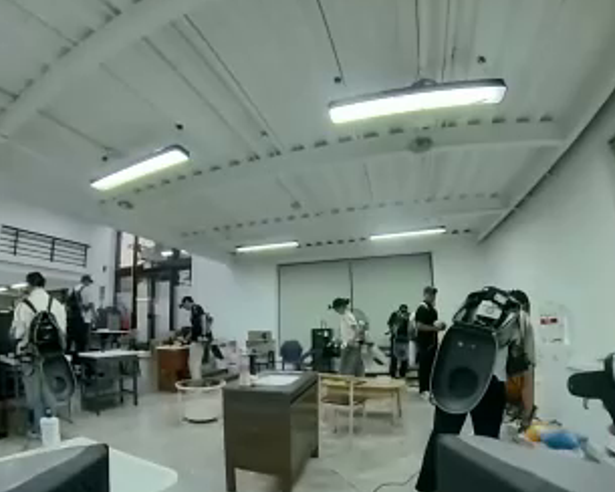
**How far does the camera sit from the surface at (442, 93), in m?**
It's 1.814 metres away.

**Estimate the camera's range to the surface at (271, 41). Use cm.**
Somewhere near 177.1 centimetres.

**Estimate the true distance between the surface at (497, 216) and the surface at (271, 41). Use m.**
About 4.268 metres apart.

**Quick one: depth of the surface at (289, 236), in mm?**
Approximately 5104 millimetres.

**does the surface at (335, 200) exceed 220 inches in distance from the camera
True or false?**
false

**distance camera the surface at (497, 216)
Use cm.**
I'd say 451.1 centimetres.

